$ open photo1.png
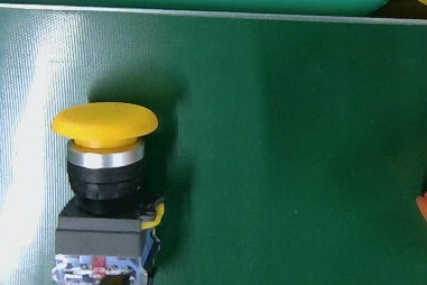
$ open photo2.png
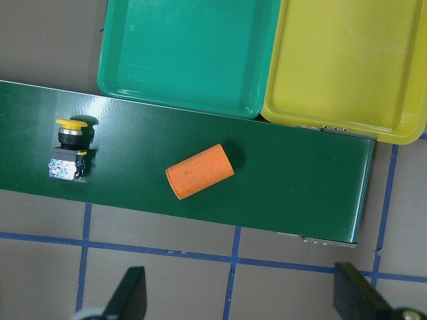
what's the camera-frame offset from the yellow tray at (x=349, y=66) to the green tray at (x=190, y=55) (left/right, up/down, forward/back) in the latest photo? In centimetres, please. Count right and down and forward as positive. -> [-25.1, -1.5, -0.7]
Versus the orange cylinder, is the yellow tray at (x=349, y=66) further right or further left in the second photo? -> right
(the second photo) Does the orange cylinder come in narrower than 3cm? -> no
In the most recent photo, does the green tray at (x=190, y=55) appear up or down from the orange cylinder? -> up
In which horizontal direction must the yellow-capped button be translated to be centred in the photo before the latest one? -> right
